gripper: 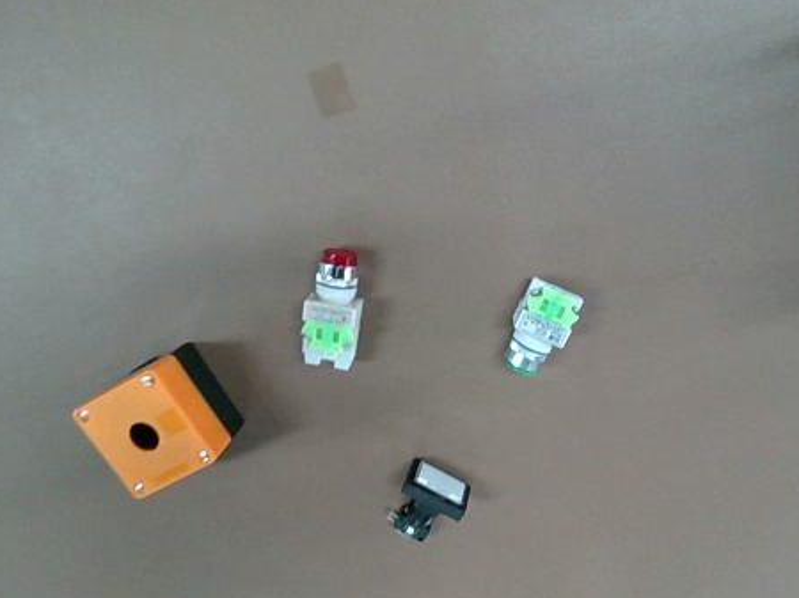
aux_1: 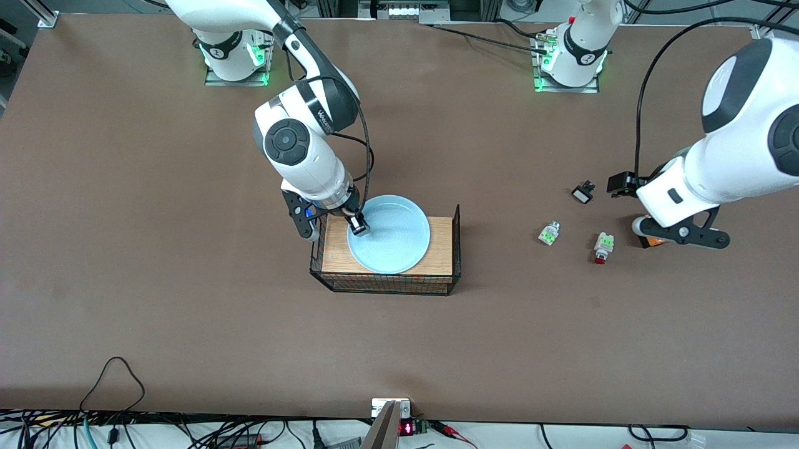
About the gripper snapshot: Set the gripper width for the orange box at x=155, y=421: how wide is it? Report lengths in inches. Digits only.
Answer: 3.7
